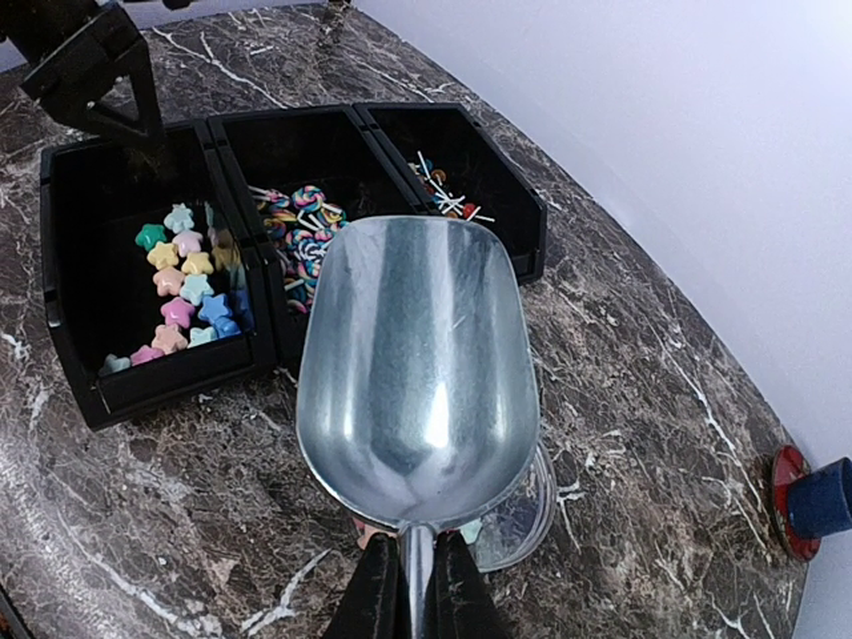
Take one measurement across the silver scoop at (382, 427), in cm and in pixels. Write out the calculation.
Physical size ≈ 6.2 cm
Opposite edges: (297, 427), (538, 427)
Apparent size = 538 − 297 = 241 px
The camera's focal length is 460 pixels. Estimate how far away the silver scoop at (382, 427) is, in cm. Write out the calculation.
Distance = focal length × physical size ÷ apparent size = 460 × 6.2 ÷ 241 = 11.8 cm
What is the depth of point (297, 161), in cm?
35.2
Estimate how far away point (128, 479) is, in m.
0.219
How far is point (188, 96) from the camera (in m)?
0.398
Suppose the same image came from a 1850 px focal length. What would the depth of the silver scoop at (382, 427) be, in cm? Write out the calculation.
Distance = focal length × physical size ÷ apparent size = 1850 × 6.2 ÷ 241 = 47.6 cm
